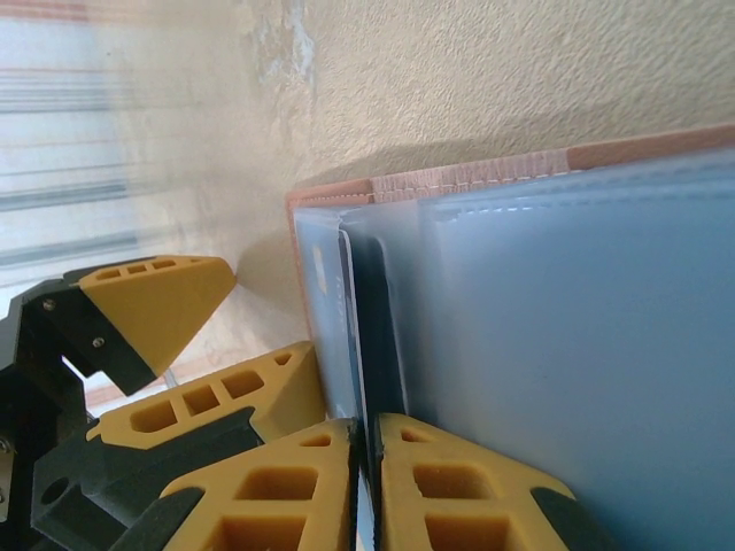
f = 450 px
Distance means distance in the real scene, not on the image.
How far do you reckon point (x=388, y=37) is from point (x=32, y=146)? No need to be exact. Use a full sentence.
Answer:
Point (x=388, y=37) and point (x=32, y=146) are 0.65 metres apart.
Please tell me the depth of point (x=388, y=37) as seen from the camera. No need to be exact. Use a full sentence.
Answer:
The camera sees point (x=388, y=37) at a depth of 0.09 metres.
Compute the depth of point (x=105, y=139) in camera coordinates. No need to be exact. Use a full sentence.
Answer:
The distance between the camera and point (x=105, y=139) comes out to 0.61 metres.
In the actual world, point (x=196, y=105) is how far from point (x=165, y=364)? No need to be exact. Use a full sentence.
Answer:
The Euclidean distance from point (x=196, y=105) to point (x=165, y=364) measures 0.13 metres.
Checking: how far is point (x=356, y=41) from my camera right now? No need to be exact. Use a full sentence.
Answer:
Looking through the camera, point (x=356, y=41) is about 0.10 metres away.
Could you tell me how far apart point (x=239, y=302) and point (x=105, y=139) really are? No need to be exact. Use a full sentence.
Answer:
In the real scene, point (x=239, y=302) and point (x=105, y=139) are separated by 0.51 metres, point to point.
